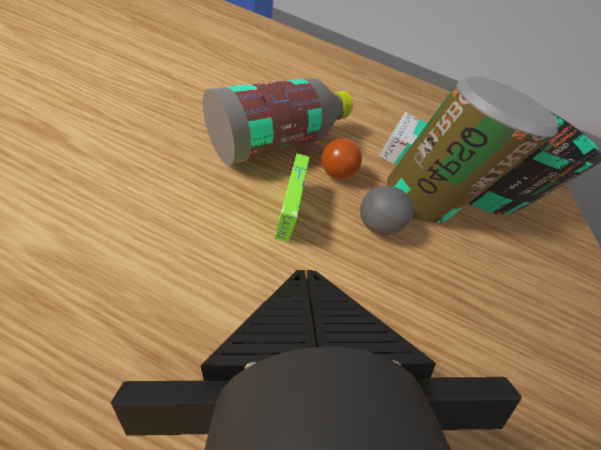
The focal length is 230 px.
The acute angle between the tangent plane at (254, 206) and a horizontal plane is 0°.
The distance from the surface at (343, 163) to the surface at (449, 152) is 0.082 meters.
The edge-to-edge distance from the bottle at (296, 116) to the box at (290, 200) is 0.024 meters.
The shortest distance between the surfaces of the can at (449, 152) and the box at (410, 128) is 0.006 meters.
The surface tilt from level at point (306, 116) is 60°.
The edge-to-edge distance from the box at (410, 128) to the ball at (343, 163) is 0.055 meters.
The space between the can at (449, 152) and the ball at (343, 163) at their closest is 0.037 meters.
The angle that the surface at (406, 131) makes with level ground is 0°.
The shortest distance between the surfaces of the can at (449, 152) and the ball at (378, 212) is 0.016 meters.
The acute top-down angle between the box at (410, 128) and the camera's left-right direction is 61°.
